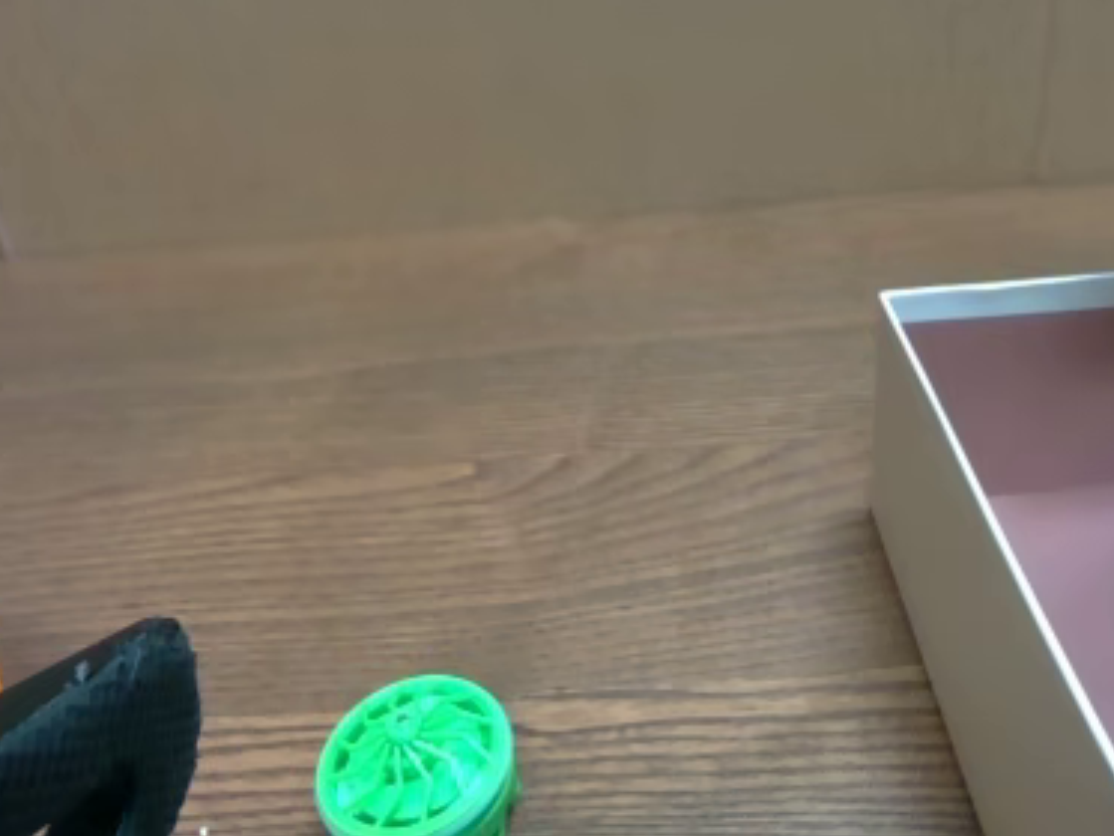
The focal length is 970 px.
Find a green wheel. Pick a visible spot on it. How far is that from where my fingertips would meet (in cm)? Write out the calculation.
Where the fingertips would meet: pixel (663, 669), depth: about 9.5 cm
Green wheel: pixel (416, 783), depth: about 24.8 cm
Ahead = object depth - fingertip depth = 24.8 - 9.5 = 15.3 cm
Right of the fingertips: about -6.5 cm
Down from the fingertips: about 8.4 cm
Distance = sqrt(ahead^2 + right^2 + down^2) = sqrt(15.3^2 + (-6.5)^2 + 8.4^2) = 18.6 cm
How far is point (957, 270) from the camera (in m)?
0.519
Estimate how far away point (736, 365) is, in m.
0.452
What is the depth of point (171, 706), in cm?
9.0
